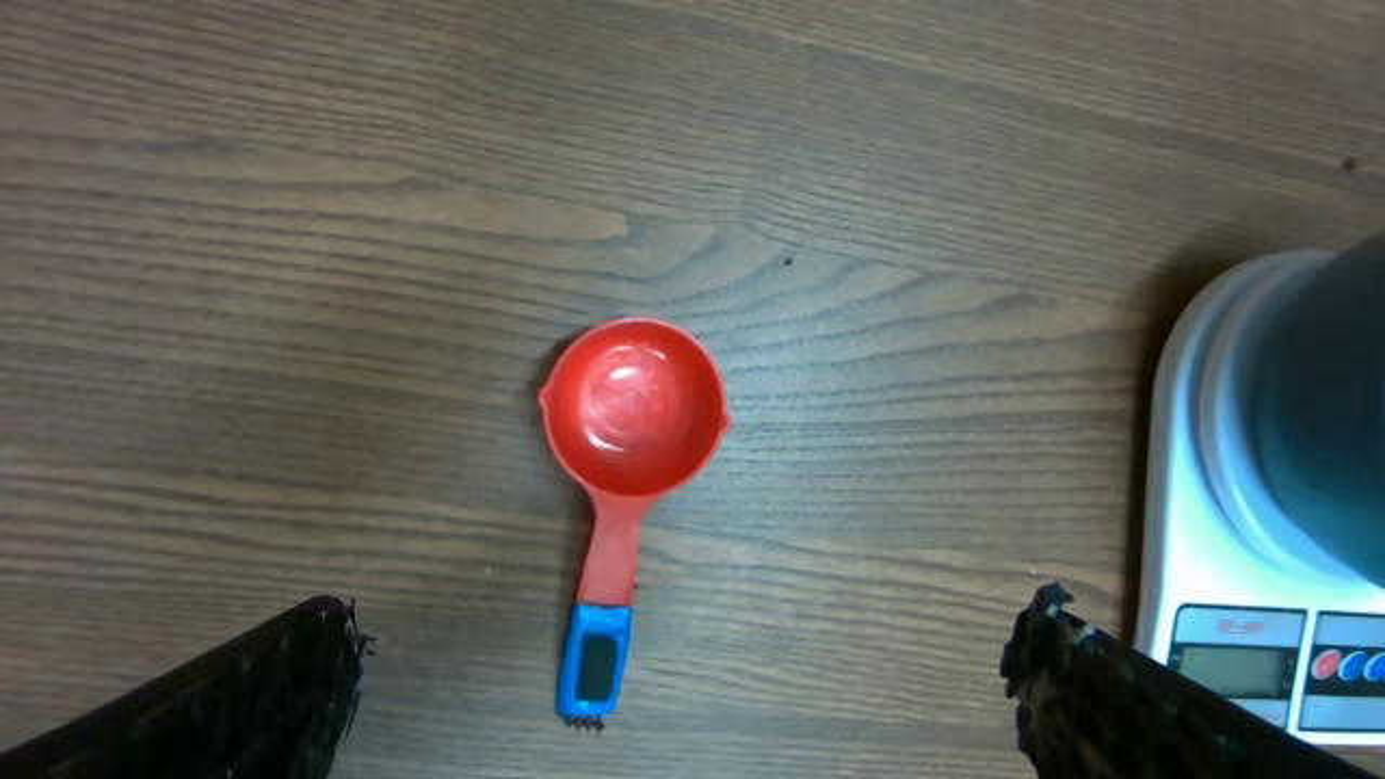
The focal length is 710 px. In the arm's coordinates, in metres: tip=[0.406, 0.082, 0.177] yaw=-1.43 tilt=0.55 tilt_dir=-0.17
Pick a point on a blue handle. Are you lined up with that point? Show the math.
Blue handle: pixel (598, 630)
Going straight down, the gripper lands at: (609, 514)
Gap right in the image ≈ -0.003 m
Gap up in the image ≈ -0.043 m
Image right, in the arm's axes = (cos(yaw), sin(yaw)) = (cos(-1.43), sin(-1.43)) = (0.140, -0.990)
Image up, in the arm's axes = (-sin(yaw), cos(yaw)) = (0.990, 0.140)
Move = gap right × image right + gap up × image up = -0.003 × (0.140, -0.990) + (-0.043) × (0.990, 0.140) = (-0.043, -0.003) m
Goal = tip + move = (0.406, 0.082) + (-0.043, -0.003) = (0.363, 0.079) m
Length of the move = √((-0.043)² + (-0.003)²) = 0.043 m
Lined up (within 0.02 m)? 0.043 ≥ 0.02, so no
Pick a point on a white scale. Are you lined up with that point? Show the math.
White scale: pixel (1262, 617)
Going straight down, the gripper lands at: (609, 514)
Gap right in the image ≈ 0.283 m
Gap up in the image ≈ -0.048 m
Image right, in the arm's axes = (cos(yaw), sin(yaw)) = (cos(-1.43), sin(-1.43)) = (0.140, -0.990)
Image up, in the arm's axes = (-sin(yaw), cos(yaw)) = (0.990, 0.140)
Move = gap right × image right + gap up × image up = 0.283 × (0.140, -0.990) + (-0.048) × (0.990, 0.140) = (-0.008, -0.287) m
Goal = tip + move = (0.406, 0.082) + (-0.008, -0.287) = (0.398, -0.205) m
Length of the move = √((-0.008)² + (-0.287)²) = 0.287 m
Lined up (within 0.02 m)? 0.287 ≥ 0.02, so no
